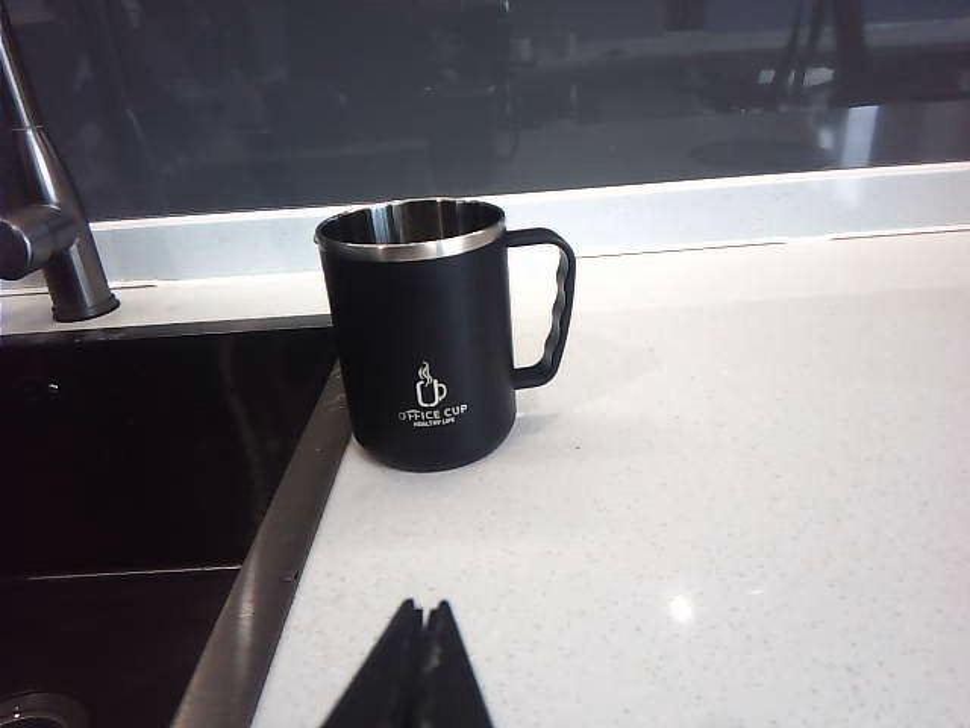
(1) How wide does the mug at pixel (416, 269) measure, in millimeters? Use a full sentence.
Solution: The true width of the mug at pixel (416, 269) is 113 millimeters.
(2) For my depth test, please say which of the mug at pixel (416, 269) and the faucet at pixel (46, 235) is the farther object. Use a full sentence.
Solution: Ranking the mug at pixel (416, 269) and the faucet at pixel (46, 235) by depth, the farther comes out as the faucet.
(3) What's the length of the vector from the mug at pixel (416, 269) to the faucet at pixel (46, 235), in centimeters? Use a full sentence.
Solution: As the crow flies, the mug at pixel (416, 269) to the faucet at pixel (46, 235) is 36 centimeters.
